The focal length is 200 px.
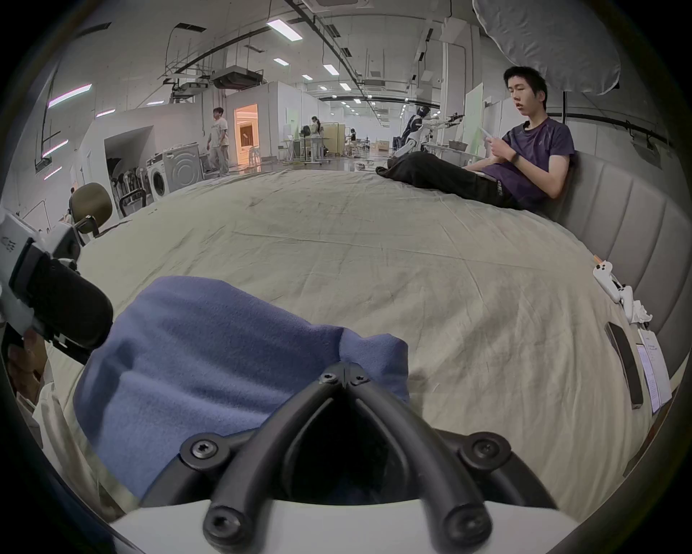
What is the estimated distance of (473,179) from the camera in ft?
1.94

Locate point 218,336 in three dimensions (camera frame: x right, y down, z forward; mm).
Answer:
(-95, 44, 129)

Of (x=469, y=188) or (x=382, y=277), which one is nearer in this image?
(x=382, y=277)

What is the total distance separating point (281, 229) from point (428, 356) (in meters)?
0.29

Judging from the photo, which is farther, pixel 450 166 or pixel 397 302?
pixel 450 166

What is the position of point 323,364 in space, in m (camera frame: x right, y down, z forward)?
(-0.016, 0.059, 0.131)

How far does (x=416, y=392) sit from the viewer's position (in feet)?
0.41

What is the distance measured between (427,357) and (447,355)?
0.02 meters

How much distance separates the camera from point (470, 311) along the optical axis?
187 millimetres

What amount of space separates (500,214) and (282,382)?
68.4 centimetres

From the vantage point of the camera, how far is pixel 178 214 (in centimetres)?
44.3

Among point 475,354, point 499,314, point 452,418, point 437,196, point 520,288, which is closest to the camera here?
point 452,418

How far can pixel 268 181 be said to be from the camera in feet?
2.27

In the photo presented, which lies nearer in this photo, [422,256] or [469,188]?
[422,256]

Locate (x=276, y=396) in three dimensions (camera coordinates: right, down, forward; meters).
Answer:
(-0.046, 0.078, 0.115)

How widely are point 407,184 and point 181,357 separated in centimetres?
78.1

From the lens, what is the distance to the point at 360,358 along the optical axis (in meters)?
0.13

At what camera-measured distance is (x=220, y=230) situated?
33.1cm

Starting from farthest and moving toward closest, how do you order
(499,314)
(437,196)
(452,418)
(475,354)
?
1. (437,196)
2. (499,314)
3. (475,354)
4. (452,418)

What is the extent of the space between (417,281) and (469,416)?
0.503 ft

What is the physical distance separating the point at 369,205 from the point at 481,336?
365 mm

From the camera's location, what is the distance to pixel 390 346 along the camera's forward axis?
128mm

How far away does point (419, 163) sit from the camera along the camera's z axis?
606 millimetres
